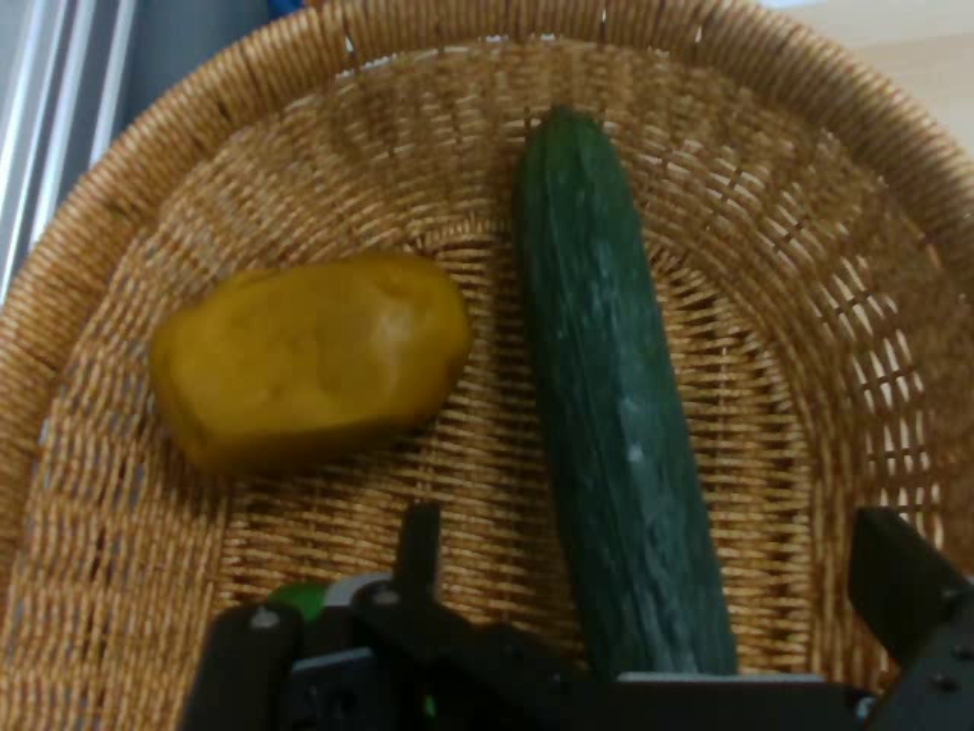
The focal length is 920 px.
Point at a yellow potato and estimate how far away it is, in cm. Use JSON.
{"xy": [314, 357], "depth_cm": 24.6}
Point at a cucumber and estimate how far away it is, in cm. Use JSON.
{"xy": [609, 383], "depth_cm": 23.3}
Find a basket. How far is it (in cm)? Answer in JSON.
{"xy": [761, 185], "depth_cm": 25.6}
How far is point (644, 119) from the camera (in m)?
0.26
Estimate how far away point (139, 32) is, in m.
0.43
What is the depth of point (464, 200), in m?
0.29
